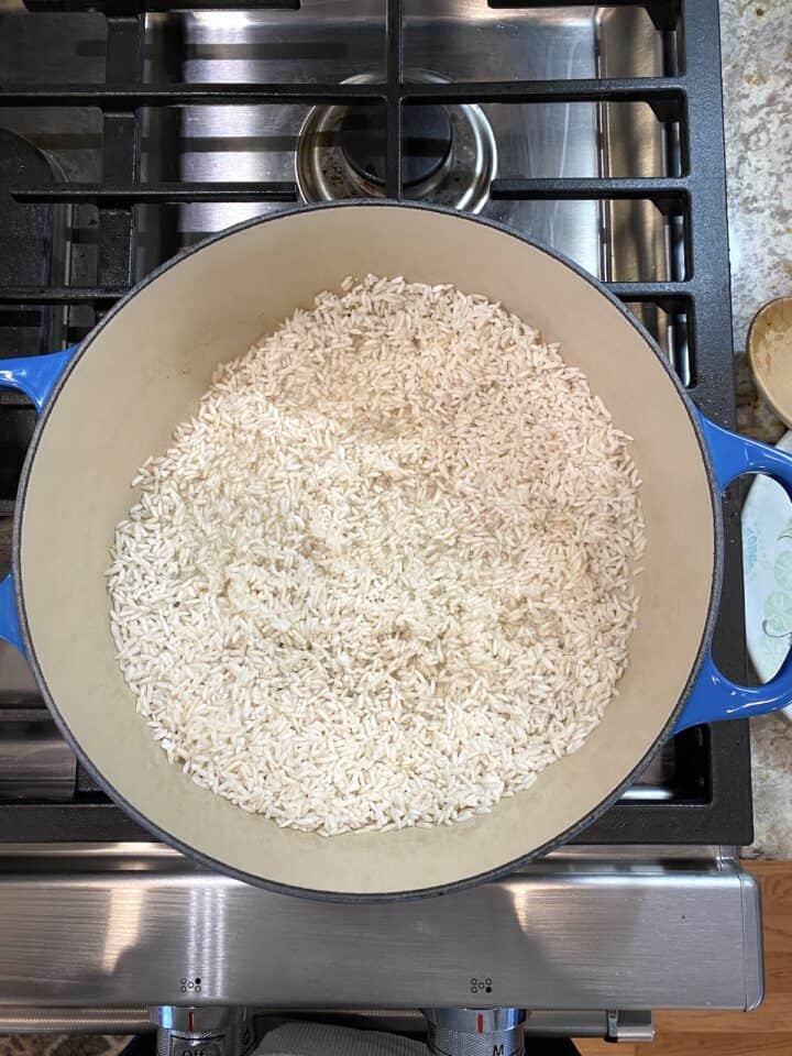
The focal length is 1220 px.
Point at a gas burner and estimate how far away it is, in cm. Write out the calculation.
Position in the image: (426, 151)
Endpoints: (298, 149), (496, 153)
Apparent span = sqrt((496 - 298)^2 + (153 - 149)^2) = 198 px
Actual span ≈ 10.6 cm
Distance = focal length * actual span / apparent span = 1220 * 10.6 / 198 = 65.3 cm
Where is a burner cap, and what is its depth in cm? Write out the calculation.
Position in the image: (414, 140)
Endpoints: (341, 142), (450, 142)
Apparent span = 450 - 341 = 109 px
Actual span ≈ 5.7 cm
Distance = focal length * actual span / apparent span = 1220 * 5.7 / 109 = 63.8 cm
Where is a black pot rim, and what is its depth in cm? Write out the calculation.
Position in the image: (447, 886)
Endpoints: (18, 512), (711, 638)
Apparent span = sqrt((711 - 18)^2 + (638 - 512)^2) = 704 px
Actual span ≈ 30.9 cm
Distance = focal length * actual span / apparent span = 1220 * 30.9 / 704 = 53.5 cm
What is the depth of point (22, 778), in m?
0.640
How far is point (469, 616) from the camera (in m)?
0.611
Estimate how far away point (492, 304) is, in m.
0.621
